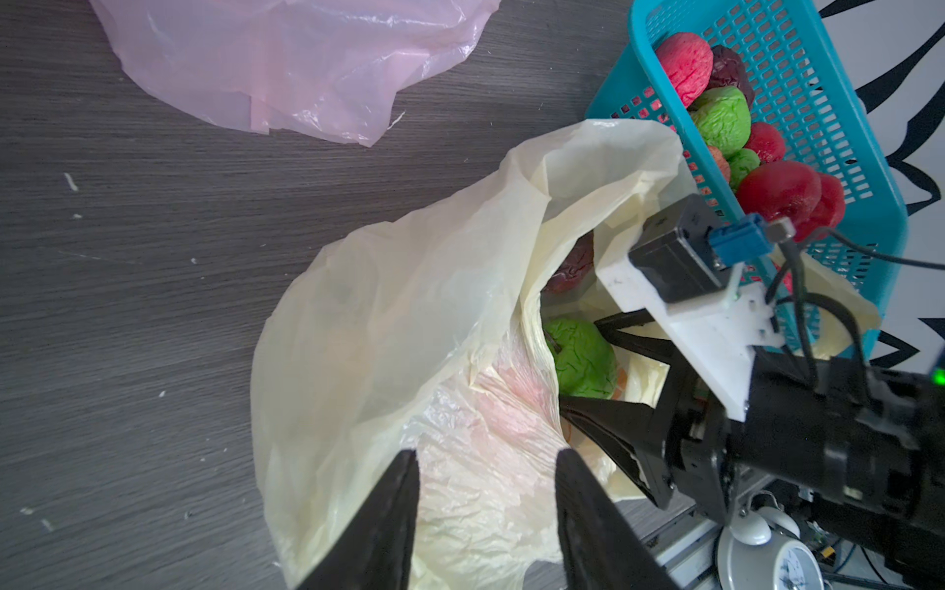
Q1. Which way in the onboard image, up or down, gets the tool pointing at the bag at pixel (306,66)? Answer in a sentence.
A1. The answer is up.

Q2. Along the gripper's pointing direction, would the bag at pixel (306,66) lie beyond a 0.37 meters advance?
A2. No.

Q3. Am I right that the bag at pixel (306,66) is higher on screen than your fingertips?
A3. Yes.

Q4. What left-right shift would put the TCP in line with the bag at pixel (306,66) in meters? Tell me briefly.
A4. Roughly 0.096 meters left for the bag at pixel (306,66).

